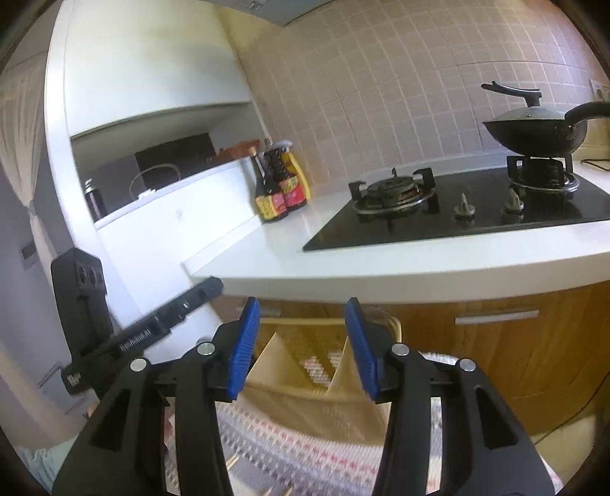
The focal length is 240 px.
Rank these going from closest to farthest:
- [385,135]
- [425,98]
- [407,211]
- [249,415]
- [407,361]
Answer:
1. [407,361]
2. [249,415]
3. [407,211]
4. [425,98]
5. [385,135]

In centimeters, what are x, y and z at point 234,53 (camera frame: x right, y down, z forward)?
(-31.4, -87.8, 74.7)

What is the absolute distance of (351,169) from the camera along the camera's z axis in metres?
0.830

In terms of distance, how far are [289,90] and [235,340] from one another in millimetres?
946

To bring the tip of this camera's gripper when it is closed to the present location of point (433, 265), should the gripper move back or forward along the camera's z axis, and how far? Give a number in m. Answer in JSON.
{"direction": "forward", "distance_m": 0.138}

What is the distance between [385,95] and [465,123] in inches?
11.21

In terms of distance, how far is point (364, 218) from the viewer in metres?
0.501

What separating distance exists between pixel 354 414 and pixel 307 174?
2.936 ft

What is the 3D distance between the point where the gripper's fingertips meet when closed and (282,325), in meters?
0.106

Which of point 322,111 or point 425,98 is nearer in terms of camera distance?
point 425,98

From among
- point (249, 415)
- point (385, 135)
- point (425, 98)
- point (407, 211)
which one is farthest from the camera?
point (385, 135)

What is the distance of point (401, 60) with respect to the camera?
0.531 m

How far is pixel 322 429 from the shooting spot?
0.611ft

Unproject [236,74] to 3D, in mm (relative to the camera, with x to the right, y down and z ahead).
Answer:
(-289, -743, 765)

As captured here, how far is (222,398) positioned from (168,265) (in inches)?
23.15

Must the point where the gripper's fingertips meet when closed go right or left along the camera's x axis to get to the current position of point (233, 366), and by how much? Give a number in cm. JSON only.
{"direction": "left", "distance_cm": 2.6}

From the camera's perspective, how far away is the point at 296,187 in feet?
2.736

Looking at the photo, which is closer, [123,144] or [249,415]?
[249,415]

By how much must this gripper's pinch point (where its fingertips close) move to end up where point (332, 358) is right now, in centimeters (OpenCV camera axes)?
(2.8, 7.8, 9.5)

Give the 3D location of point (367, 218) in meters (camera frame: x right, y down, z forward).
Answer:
(0.135, -0.064, 0.490)

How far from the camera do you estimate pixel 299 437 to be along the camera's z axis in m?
0.222

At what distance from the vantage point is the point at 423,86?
1.801 ft

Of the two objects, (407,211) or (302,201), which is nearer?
(407,211)

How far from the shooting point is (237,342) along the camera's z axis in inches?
3.32

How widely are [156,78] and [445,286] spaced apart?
907 millimetres

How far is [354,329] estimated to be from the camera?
0.318ft

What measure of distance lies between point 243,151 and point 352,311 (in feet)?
2.799
